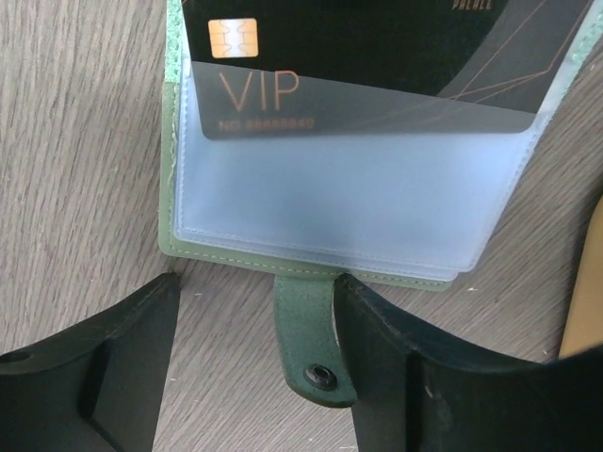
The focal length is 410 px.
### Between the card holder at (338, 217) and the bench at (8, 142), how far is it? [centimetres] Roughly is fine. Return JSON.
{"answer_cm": 10}

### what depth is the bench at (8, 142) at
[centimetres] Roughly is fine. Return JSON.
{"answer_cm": 11}

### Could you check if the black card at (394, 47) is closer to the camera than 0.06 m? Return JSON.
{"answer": false}

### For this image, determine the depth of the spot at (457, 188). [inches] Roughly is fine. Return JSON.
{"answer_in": 5}

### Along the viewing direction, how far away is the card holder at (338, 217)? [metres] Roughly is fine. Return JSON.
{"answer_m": 0.12}

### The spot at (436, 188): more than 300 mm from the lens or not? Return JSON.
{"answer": false}

